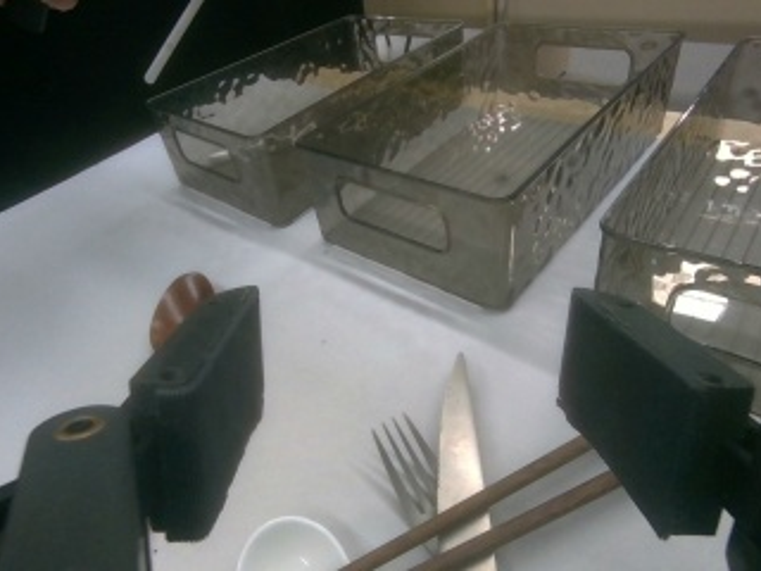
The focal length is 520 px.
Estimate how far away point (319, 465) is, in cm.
24.1
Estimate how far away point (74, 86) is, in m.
0.570
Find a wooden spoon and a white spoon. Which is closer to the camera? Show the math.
Wooden spoon: at (177, 300), depth ~ 31.9 cm
White spoon: at (291, 546), depth ~ 19.8 cm
Compare the depths: 19.8 < 31.9
Closer: white spoon
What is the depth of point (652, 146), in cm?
40.6
